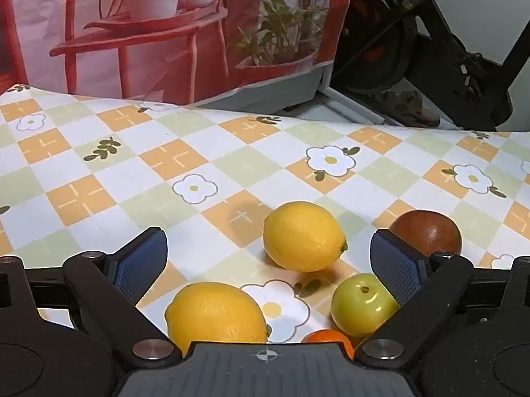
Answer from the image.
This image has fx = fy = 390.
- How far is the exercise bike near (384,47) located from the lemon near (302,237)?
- Roughly 1185mm.
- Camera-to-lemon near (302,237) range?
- Roughly 307mm.
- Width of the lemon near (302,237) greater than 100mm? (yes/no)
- No.
